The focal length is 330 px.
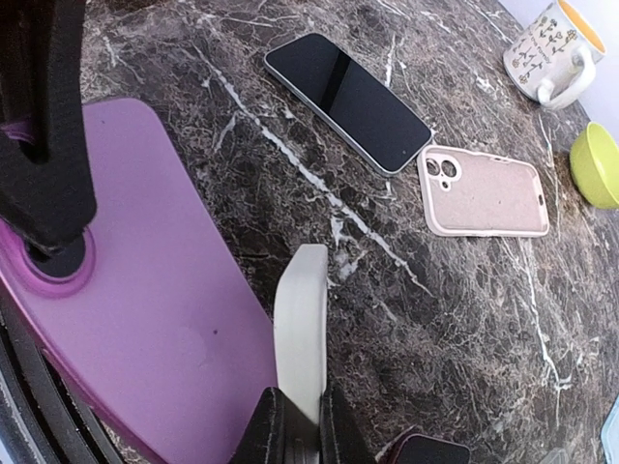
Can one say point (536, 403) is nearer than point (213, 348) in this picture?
No

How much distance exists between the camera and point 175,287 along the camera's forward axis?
82 mm

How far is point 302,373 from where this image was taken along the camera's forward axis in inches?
3.27

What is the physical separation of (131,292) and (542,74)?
433 millimetres

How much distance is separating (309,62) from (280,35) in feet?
0.15

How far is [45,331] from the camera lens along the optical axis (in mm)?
50

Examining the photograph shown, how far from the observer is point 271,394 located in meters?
0.08

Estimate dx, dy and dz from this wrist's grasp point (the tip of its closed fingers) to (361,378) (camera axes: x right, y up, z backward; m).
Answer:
(0.040, -0.044, -0.108)

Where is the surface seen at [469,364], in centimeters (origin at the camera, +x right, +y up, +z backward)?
(13.1, -10.2, -22.0)

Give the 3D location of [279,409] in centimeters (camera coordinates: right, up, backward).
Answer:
(-0.5, -4.5, -7.6)

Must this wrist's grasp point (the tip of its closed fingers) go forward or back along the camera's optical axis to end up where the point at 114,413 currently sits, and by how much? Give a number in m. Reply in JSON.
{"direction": "back", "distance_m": 0.038}

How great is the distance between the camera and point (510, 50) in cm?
31.5

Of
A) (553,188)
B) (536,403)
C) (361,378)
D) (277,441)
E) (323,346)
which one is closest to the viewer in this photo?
(277,441)

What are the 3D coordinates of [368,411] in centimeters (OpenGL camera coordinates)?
(4.5, -11.9, -19.7)

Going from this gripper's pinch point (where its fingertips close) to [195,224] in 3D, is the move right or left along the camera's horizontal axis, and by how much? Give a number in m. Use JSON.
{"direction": "left", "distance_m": 0.031}

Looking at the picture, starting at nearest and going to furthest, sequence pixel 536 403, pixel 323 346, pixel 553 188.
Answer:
1. pixel 323 346
2. pixel 536 403
3. pixel 553 188

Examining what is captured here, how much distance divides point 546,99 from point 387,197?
0.26 metres

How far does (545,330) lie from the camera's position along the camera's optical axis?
0.24 metres

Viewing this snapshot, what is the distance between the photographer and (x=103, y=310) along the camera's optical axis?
0.204 feet

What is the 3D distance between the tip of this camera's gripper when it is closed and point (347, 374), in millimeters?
119

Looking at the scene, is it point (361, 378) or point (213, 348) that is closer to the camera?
point (213, 348)

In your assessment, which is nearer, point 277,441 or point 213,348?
point 277,441

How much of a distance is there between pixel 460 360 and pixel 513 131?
0.25 metres

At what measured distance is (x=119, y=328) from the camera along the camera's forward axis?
64mm

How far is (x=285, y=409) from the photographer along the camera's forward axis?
3.09 inches

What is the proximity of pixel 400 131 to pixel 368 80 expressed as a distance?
5.6cm
